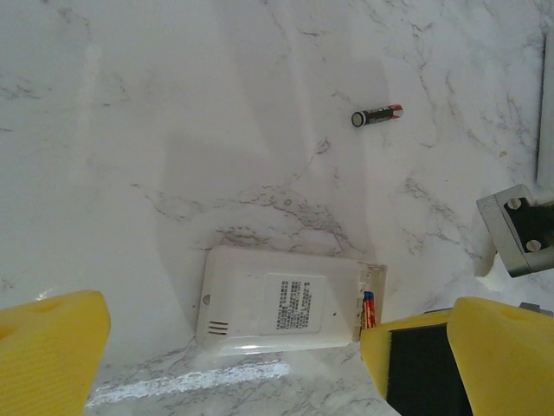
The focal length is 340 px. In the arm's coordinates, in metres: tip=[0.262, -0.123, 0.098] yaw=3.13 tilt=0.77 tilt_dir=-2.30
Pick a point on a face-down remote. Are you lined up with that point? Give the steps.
Face-down remote: at (277, 303)
Spot straight below the gripper: (184, 269)
Gap right in the picture ≈ 0.043 m
Gap up in the picture ≈ -0.019 m
Picture right, in the arm's axes = (cos(yaw), sin(yaw)) = (cos(3.13), sin(3.13)) = (-1.000, 0.012)
Picture up, in the arm's axes = (-sin(yaw), cos(yaw)) = (-0.012, -1.000)
Move = gap right × picture right + gap up × picture up = 0.043 × (-1.000, 0.012) + (-0.019) × (-0.012, -1.000) = (-0.043, 0.020) m
New position = tip + move = (0.262, -0.123) + (-0.043, 0.020) = (0.219, -0.103) m
Length of the move = √((-0.043)² + 0.020²) = 0.047 m
Lined up (within 0.02 m)? 0.047 ≥ 0.02, so no
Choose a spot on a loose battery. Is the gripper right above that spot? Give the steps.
Loose battery: at (377, 115)
Spot straight below the gripper: (184, 269)
Gap right in the picture ≈ 0.125 m
Gap up in the picture ≈ 0.096 m
Picture right, in the arm's axes = (cos(yaw), sin(yaw)) = (cos(3.13), sin(3.13)) = (-1.000, 0.012)
Picture up, in the arm's axes = (-sin(yaw), cos(yaw)) = (-0.012, -1.000)
Move = gap right × picture right + gap up × picture up = 0.125 × (-1.000, 0.012) + 0.096 × (-0.012, -1.000) = (-0.126, -0.095) m
New position = tip + move = (0.262, -0.123) + (-0.126, -0.095) = (0.136, -0.218) m
Length of the move = √((-0.126)² + (-0.095)²) = 0.158 m
Lined up (within 0.02 m)? 0.158 ≥ 0.02, so no
